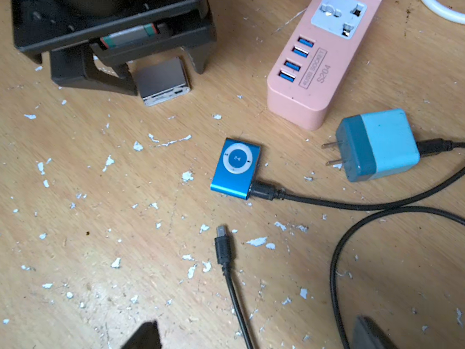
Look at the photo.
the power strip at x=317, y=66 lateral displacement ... 0.049 metres right
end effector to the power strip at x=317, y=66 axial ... 0.159 metres
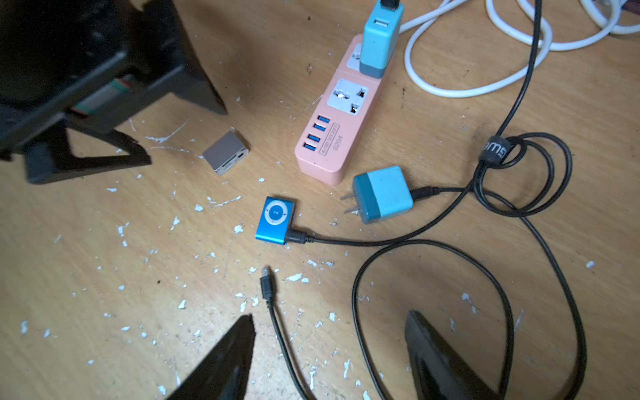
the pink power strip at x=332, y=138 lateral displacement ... 0.007 metres right
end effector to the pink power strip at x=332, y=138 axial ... 0.152 metres
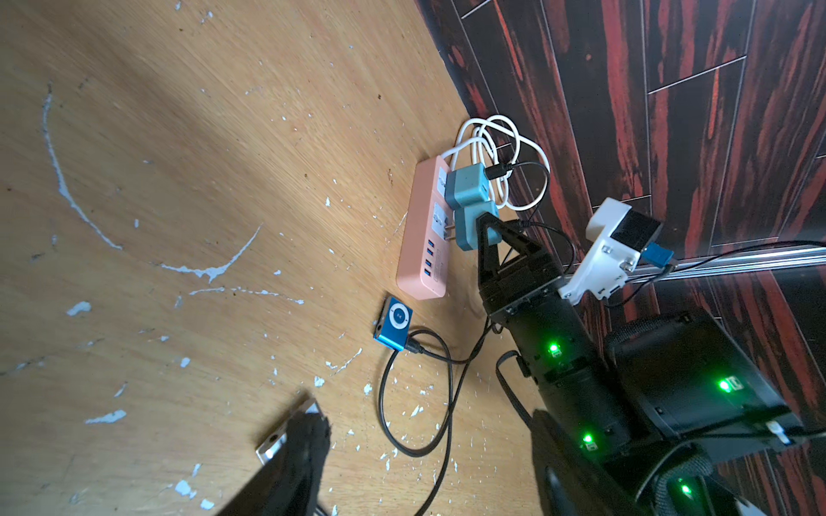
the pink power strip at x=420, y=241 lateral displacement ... 0.003 metres left
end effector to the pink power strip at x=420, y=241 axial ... 0.218 metres
